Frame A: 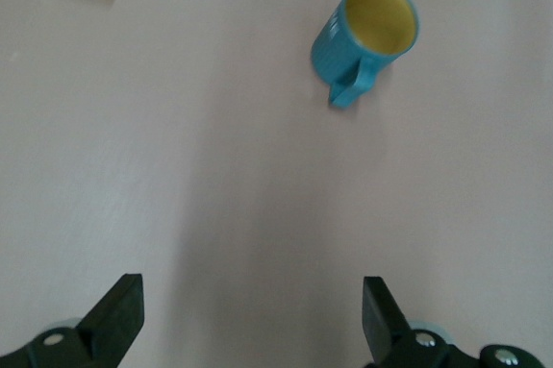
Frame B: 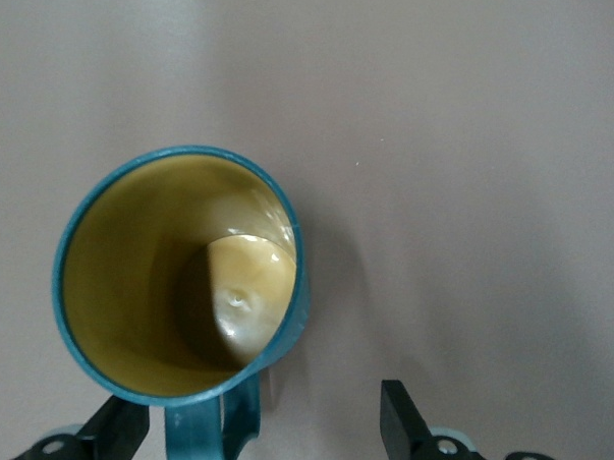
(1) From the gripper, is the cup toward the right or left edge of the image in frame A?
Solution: right
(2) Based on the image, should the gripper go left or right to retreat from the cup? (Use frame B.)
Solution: right
